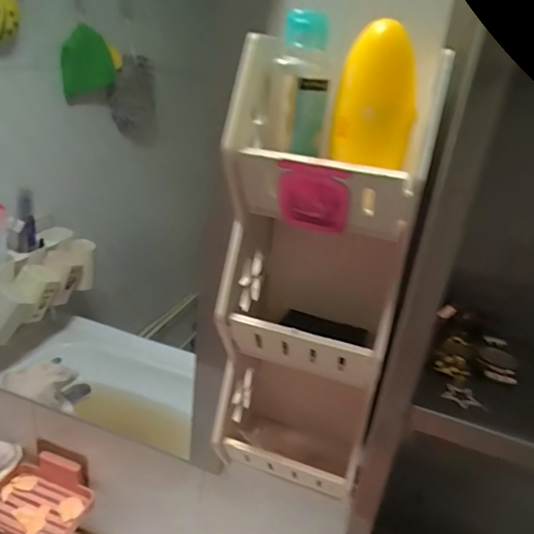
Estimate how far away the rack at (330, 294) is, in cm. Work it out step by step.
Endpoints: (441, 49), (339, 498)
Real size ≈ 36.9 cm
Size in pixels = √((441 - 339)² + (498 - 49)²) = 460 px
Focal length ≈ 460 px
Depth = focal length · real size / size in pixels = 460 · 36.9 / 460 = 36.9 cm
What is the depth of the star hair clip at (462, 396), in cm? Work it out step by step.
Endpoints: (445, 387), (484, 407)
Real size ≈ 2.7 cm
Size in pixels = √((484 - 445)² + (407 - 387)²) = 44 px
Depth = focal length · real size / size in pixels = 460 · 2.7 / 44 = 28.2 cm
